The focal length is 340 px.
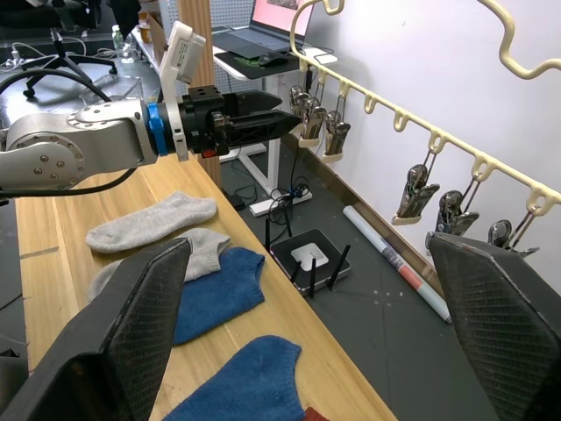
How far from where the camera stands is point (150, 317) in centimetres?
7.3

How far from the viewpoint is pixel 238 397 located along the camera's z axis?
0.338 m

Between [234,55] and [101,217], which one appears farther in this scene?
[234,55]

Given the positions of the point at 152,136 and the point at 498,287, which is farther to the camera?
the point at 152,136

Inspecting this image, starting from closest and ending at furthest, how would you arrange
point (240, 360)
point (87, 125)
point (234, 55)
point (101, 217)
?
point (87, 125)
point (240, 360)
point (101, 217)
point (234, 55)

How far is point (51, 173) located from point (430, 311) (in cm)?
119.4

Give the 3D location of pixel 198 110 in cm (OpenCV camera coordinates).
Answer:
(-7.7, -9.2, 31.8)

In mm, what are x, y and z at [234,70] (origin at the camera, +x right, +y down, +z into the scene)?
(-154, -452, 1116)

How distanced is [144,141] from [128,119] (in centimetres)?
2.4

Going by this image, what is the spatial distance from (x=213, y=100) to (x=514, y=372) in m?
0.307

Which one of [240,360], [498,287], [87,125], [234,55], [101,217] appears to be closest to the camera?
[498,287]

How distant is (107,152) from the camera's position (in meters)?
0.299

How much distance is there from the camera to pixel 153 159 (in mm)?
331

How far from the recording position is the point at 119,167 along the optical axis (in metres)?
0.315

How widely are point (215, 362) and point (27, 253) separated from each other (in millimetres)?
312

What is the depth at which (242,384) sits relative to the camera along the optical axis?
0.349 m

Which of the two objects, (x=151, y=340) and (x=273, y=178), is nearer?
(x=151, y=340)

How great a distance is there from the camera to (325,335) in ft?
1.334

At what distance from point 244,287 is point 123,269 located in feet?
1.214

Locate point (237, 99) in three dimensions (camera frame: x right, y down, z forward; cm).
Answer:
(-4.5, -11.0, 34.6)

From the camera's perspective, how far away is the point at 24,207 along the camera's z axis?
1.748 feet

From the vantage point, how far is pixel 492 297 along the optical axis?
0.246ft

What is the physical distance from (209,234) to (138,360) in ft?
1.438
